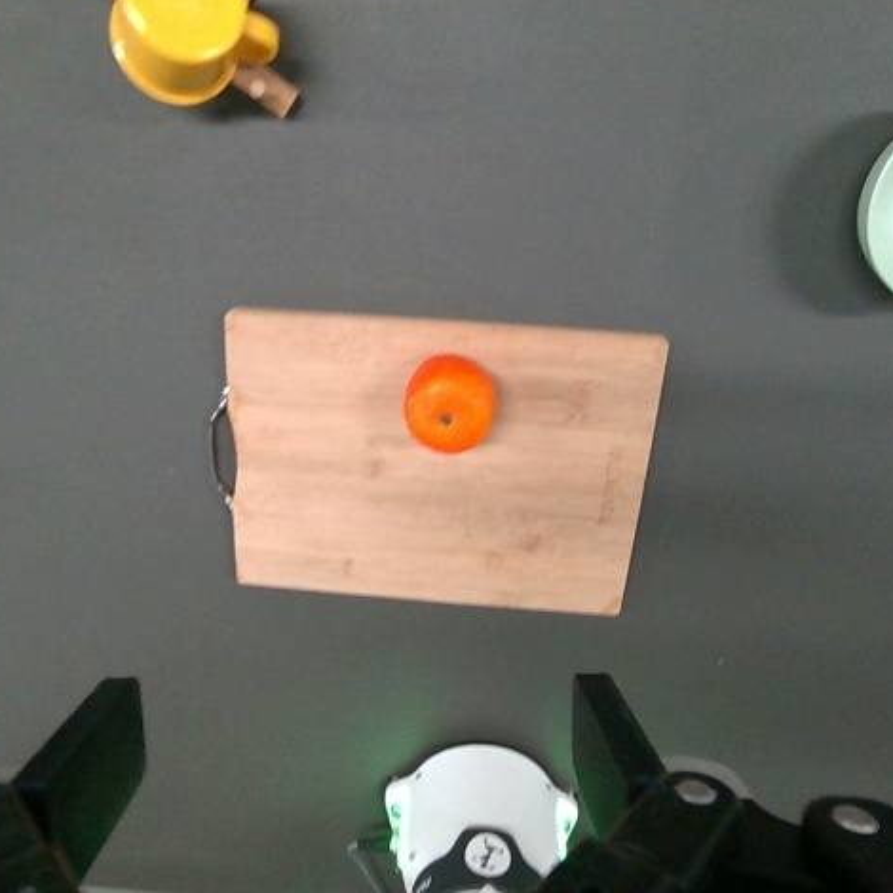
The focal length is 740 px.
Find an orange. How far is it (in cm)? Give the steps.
Location: (449, 394)
Opposite edges: (450, 356), (450, 453)
Apparent span = 453 - 356 = 97 px
Physical span ≈ 6.9 cm
Distance from the camera = focal length · physical span / apparent span = 740 · 6.9 / 97 = 52.6 cm
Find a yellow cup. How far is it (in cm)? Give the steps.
Location: (179, 33)
Opposite edges: (111, 43), (278, 43)
Apparent span = 278 - 111 = 167 px
Physical span ≈ 10.0 cm
Distance from the camera = focal length · physical span / apparent span = 740 · 10.0 / 167 = 44.3 cm
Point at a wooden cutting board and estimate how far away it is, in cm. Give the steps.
Location: (521, 521)
Opposite edges: (236, 446), (644, 476)
Apparent span = √((644 - 236)² + (476 - 446)²) = 409 px
Physical span ≈ 32.3 cm
Distance from the camera = focal length · physical span / apparent span = 740 · 32.3 / 409 = 58.4 cm
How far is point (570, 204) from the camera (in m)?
0.518
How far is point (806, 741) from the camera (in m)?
0.669
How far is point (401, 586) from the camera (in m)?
0.628
